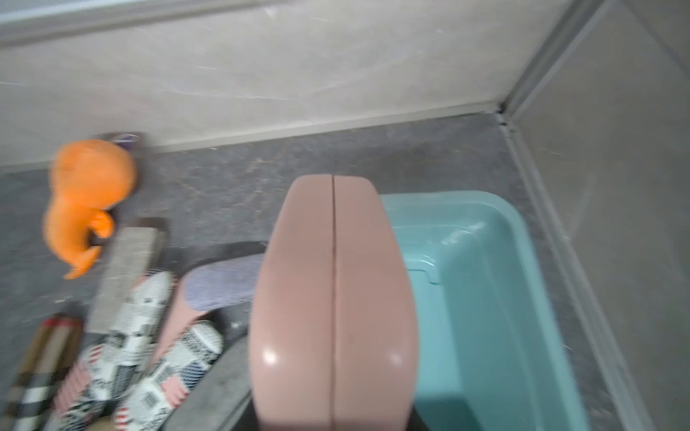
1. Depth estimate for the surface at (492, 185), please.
16.9 inches
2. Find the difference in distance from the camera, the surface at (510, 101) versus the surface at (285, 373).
16.8 inches
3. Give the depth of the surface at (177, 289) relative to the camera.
14.9 inches
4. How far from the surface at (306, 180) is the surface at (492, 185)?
17.6 inches
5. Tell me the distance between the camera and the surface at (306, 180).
3.7 inches
